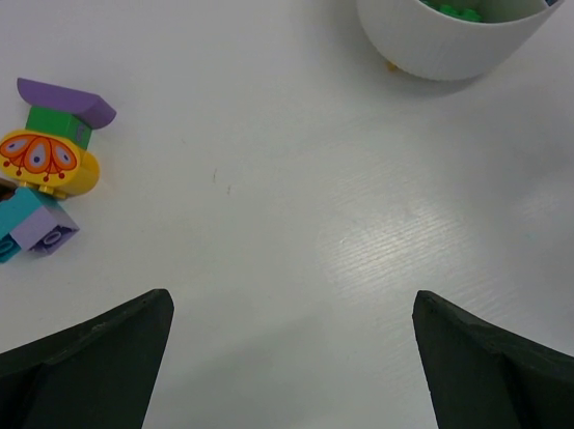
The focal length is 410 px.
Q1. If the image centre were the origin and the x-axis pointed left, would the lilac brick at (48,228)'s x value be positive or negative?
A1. positive

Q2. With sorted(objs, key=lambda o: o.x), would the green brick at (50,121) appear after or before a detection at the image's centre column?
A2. before

